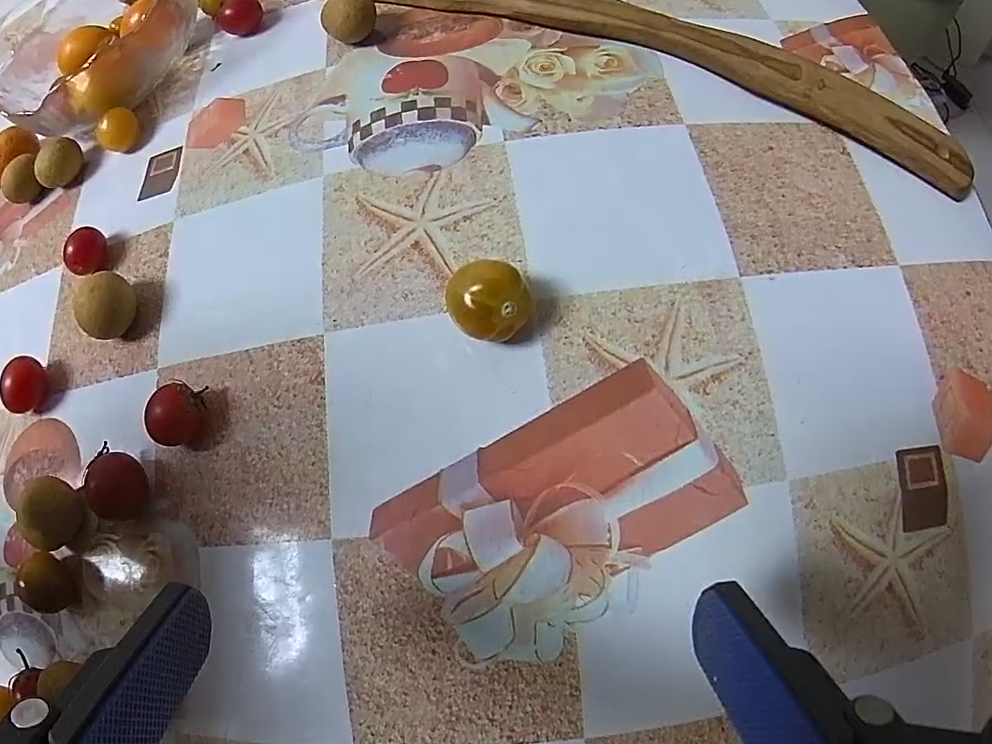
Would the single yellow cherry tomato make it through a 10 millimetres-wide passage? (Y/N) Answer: N.
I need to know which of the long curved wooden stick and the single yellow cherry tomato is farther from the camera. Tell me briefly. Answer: The long curved wooden stick is the more distant one.
